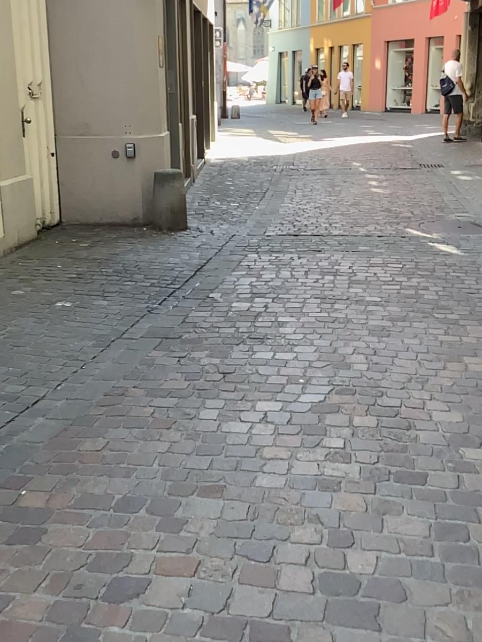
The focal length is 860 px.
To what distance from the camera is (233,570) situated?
94.1 inches

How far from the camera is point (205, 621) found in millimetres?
2162

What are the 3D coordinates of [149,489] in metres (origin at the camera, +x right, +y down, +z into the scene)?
(-0.31, 0.56, 2.87)

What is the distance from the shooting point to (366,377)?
12.9 feet

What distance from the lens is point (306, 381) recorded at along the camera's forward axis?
3887mm

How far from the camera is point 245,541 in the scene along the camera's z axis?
254cm

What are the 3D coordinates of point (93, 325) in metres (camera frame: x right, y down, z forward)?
(-0.83, 0.02, 4.80)

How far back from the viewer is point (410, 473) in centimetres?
297

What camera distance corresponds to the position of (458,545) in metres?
2.51

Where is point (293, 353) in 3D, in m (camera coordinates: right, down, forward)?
(0.26, 0.16, 4.29)

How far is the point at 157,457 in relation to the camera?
3.12m

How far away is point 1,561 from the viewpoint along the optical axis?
2444 mm
